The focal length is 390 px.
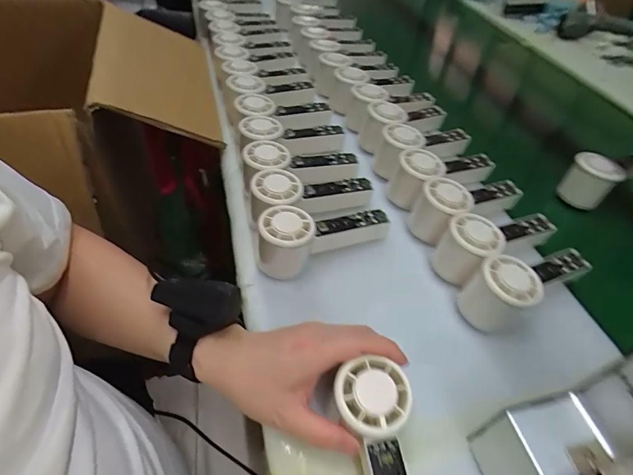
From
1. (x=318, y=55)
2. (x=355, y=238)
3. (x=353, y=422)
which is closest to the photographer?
(x=353, y=422)

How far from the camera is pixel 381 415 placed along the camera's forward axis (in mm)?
269

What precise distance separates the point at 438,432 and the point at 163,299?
0.819ft

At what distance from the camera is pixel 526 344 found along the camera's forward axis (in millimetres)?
366

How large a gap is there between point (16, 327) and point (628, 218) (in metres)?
0.99

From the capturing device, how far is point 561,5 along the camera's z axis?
100.8 centimetres

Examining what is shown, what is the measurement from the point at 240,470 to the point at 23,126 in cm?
46.2

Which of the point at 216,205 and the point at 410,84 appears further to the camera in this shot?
the point at 216,205

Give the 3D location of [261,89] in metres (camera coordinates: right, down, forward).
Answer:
(-0.080, -0.215, 0.570)

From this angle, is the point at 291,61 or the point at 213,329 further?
the point at 291,61

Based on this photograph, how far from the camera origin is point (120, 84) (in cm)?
67.6

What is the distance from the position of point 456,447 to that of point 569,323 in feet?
0.62

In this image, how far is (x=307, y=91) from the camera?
63.2 centimetres

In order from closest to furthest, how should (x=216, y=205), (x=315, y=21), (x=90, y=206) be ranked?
(x=90, y=206)
(x=315, y=21)
(x=216, y=205)

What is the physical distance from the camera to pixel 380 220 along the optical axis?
1.437 ft

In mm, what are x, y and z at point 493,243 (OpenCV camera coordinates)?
(176, 6, 390)

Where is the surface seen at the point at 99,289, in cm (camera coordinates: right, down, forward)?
(-19.7, 4.8, 35.6)

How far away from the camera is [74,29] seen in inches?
27.16

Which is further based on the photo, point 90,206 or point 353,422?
point 90,206

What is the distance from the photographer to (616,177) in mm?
506

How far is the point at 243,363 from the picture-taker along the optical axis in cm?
30.0

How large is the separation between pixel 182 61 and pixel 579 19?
940 mm

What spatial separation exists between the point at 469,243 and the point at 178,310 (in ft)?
0.91
